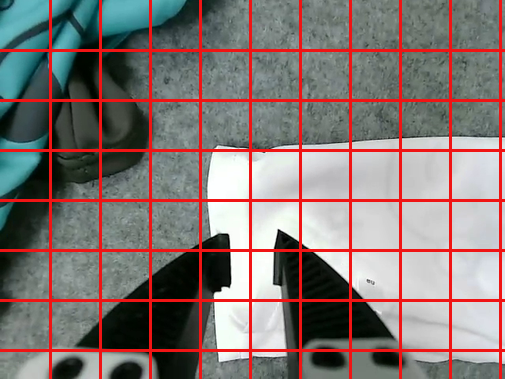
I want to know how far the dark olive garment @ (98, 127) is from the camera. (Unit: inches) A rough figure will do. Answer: approx. 7 inches
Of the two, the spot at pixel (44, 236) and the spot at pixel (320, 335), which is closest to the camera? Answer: the spot at pixel (320, 335)
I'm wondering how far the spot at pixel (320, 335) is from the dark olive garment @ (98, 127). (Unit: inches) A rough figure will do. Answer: approx. 6 inches
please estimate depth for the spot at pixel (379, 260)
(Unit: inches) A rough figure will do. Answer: approx. 8 inches
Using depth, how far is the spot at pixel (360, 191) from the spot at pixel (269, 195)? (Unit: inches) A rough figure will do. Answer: approx. 2 inches
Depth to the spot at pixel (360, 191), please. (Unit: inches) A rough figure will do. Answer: approx. 8 inches
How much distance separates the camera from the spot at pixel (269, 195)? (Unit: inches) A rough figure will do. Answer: approx. 8 inches
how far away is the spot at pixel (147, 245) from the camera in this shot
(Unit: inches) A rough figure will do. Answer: approx. 8 inches
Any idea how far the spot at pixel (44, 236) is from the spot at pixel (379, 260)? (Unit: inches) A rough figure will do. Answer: approx. 7 inches
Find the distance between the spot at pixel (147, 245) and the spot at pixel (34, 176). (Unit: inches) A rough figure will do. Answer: approx. 3 inches
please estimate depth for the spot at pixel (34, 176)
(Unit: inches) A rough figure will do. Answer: approx. 7 inches
